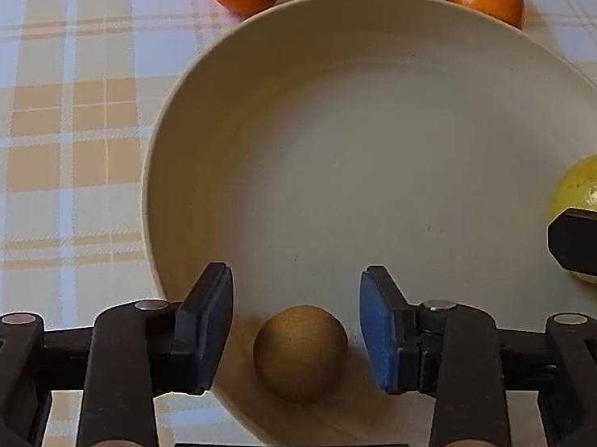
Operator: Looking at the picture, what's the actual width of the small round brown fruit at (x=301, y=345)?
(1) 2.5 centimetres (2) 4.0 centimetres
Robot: 1
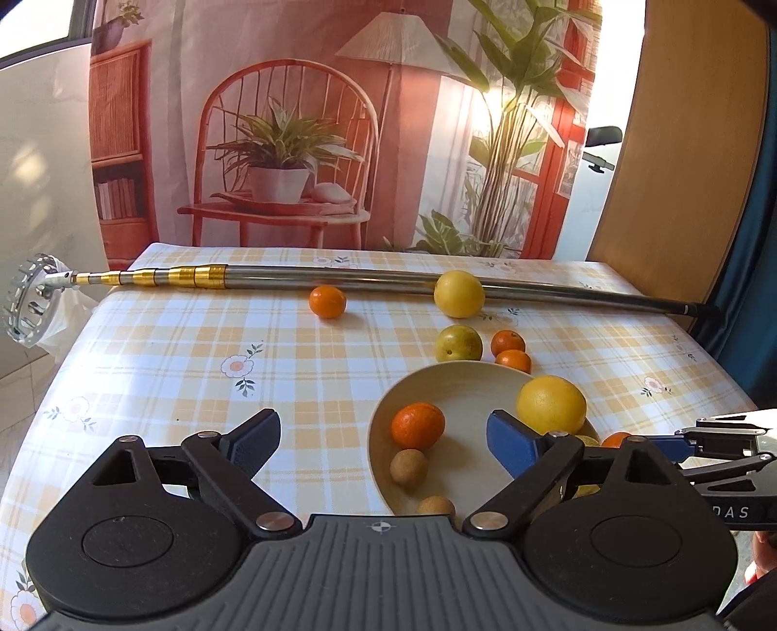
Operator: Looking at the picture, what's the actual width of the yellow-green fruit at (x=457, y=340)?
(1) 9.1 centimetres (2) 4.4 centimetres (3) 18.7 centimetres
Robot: 2
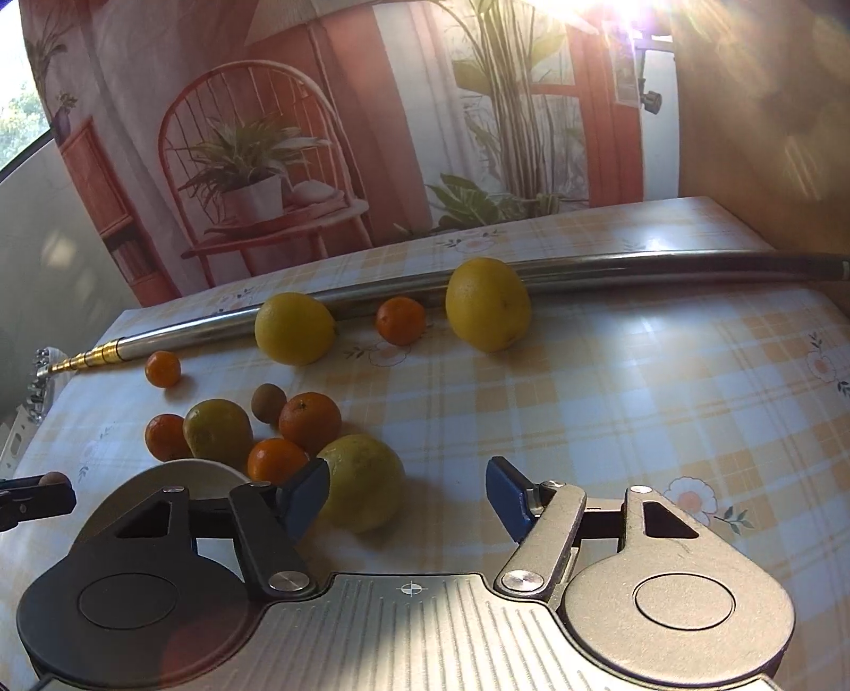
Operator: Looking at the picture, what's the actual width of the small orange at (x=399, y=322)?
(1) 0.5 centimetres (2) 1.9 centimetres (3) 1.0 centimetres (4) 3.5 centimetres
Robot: 4
